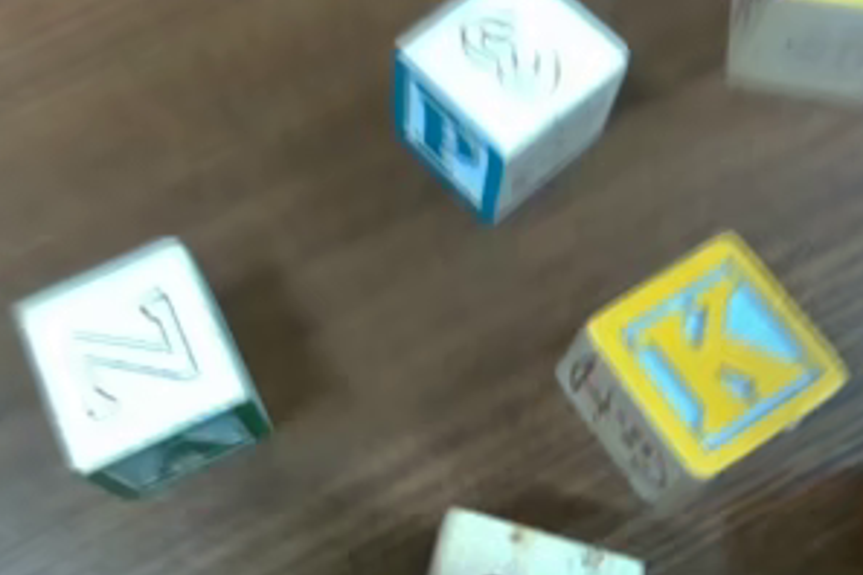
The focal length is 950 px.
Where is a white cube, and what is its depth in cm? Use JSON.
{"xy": [512, 59], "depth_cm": 16.9}
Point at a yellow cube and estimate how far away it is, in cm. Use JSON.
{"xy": [701, 367], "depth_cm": 14.7}
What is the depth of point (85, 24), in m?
0.213
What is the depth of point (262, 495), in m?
0.174
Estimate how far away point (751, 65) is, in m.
0.191
